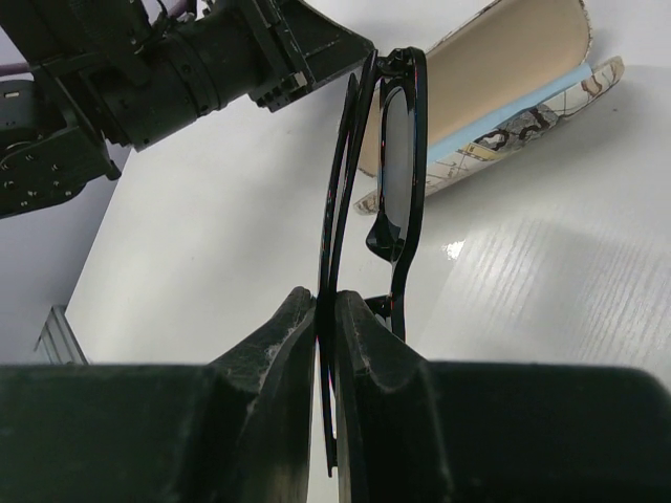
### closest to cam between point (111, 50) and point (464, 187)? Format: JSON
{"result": "point (111, 50)"}

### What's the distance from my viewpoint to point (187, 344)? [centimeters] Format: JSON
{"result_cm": 43}

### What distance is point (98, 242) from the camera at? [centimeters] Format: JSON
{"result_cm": 66}

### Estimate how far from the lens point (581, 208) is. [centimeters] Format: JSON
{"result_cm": 22}

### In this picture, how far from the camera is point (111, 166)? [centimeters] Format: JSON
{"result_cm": 26}

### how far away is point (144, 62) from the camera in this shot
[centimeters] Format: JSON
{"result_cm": 25}

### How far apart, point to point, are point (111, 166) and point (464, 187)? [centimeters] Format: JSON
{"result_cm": 23}

